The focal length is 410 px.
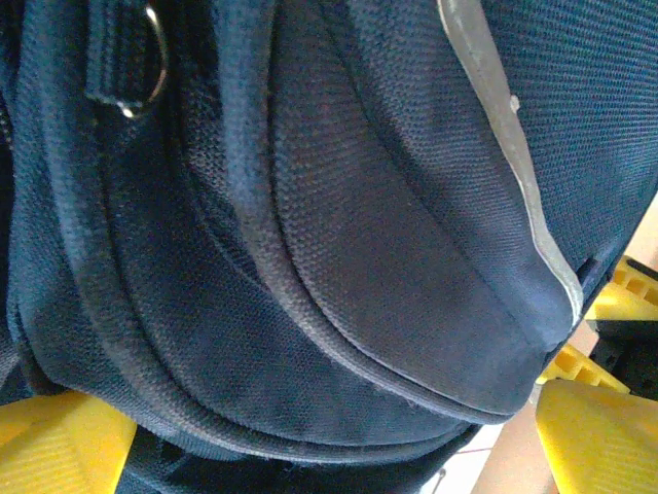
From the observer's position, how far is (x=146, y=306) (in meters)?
0.07

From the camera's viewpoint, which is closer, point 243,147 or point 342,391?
point 243,147

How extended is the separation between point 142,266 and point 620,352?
1.035ft

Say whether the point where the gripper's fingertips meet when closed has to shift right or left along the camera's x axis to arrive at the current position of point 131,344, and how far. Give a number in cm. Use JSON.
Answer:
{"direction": "left", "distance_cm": 3.7}

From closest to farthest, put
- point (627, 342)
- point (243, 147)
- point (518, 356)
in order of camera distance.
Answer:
point (243, 147)
point (518, 356)
point (627, 342)

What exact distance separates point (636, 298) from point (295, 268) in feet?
0.82

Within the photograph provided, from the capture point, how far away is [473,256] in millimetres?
116

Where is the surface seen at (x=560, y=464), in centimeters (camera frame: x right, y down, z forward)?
(5.0, 4.6, 8.5)

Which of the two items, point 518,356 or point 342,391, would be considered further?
point 518,356

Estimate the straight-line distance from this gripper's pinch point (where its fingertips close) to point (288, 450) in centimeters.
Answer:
1.8

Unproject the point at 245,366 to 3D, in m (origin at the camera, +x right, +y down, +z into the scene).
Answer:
(-0.018, 0.026, 0.088)

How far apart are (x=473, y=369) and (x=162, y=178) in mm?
106

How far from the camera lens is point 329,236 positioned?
8.1cm

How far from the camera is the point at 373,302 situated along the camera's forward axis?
94mm

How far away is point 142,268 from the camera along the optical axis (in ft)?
0.24

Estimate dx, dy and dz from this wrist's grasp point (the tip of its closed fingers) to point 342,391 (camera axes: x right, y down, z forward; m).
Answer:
(0.003, 0.003, 0.012)

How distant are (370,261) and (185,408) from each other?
0.05 meters

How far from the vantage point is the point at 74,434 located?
0.07 m

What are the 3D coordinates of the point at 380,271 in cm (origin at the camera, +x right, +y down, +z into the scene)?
(1.2, 0.5, 9.4)

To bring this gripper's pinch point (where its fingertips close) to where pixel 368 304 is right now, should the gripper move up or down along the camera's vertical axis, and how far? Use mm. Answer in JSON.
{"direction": "up", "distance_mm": 22}

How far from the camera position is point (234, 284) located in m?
0.09

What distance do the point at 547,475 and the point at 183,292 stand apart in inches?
33.37

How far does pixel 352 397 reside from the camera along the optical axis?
0.356 ft

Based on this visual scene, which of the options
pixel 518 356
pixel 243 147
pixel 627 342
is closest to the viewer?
pixel 243 147

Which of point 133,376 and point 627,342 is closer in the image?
point 133,376

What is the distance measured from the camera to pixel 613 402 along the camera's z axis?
0.08 meters
